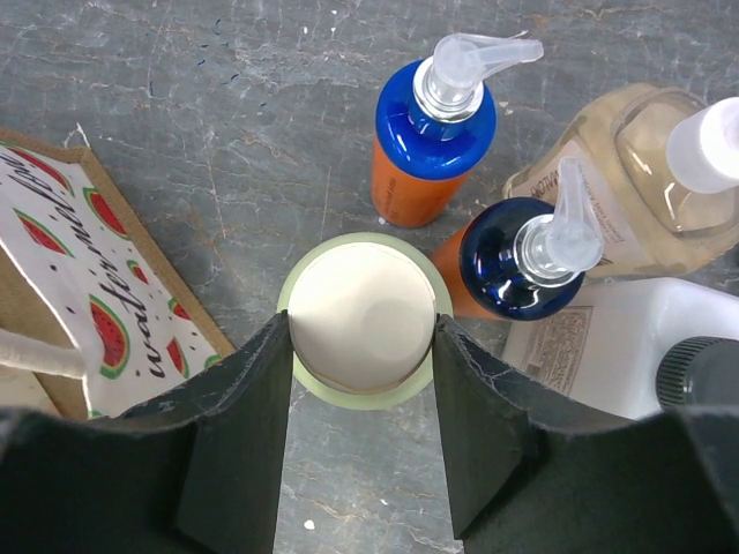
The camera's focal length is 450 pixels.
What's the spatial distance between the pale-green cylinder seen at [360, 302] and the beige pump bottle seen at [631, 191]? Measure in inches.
5.1 in
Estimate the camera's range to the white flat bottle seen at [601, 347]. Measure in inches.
7.7 in
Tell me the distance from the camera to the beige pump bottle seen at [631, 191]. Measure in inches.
7.4 in
